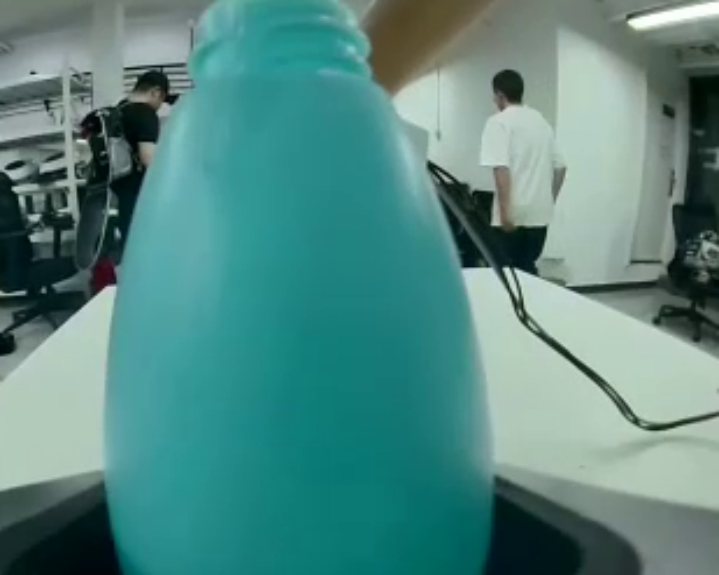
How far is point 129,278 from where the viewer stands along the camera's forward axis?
108 millimetres

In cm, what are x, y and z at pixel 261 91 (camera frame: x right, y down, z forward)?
(-3.4, -7.2, 11.6)

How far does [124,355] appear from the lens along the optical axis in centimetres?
10.6

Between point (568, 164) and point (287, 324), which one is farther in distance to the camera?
point (568, 164)

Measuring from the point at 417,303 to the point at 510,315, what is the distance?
49.3 cm

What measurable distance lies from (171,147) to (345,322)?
3.53 inches

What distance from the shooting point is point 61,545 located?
0.094 m

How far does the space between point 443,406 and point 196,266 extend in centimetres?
9.9

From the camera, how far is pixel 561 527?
131 mm

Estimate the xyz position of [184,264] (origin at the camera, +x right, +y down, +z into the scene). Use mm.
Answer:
(-58, -8, 107)

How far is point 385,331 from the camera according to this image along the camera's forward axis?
0.119 metres

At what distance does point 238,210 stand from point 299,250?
2.4cm

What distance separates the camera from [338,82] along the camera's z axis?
0.123 metres

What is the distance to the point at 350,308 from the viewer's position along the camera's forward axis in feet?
0.381

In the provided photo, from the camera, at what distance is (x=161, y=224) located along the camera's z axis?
0.355 ft

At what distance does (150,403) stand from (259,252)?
6.5 centimetres

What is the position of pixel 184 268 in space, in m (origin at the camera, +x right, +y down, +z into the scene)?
(-0.058, -0.007, 0.107)

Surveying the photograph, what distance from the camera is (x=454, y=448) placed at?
4.88 inches

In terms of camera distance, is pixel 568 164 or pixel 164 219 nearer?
pixel 164 219

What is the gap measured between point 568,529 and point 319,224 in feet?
0.556

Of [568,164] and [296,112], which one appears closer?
[296,112]
